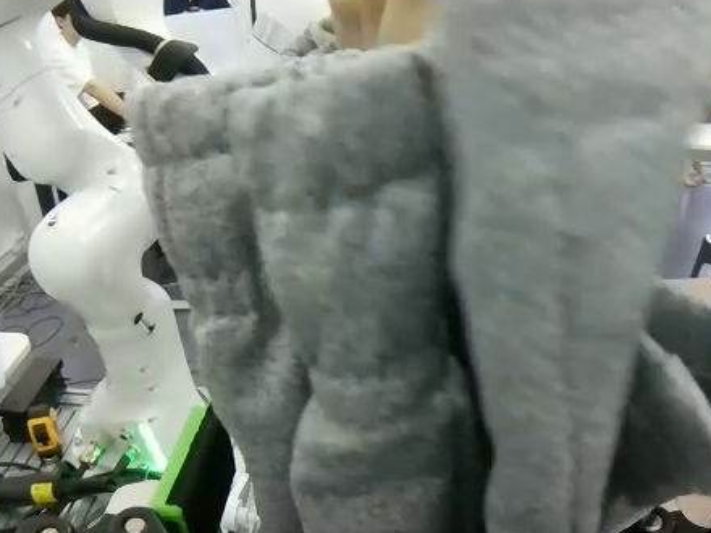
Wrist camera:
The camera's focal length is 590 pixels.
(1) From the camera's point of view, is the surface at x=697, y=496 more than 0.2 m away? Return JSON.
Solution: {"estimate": true}
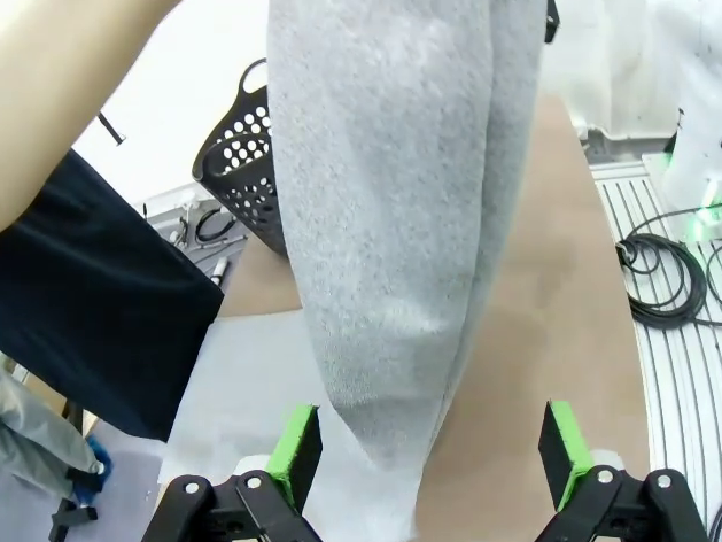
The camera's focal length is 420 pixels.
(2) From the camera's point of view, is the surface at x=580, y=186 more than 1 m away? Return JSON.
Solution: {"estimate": false}
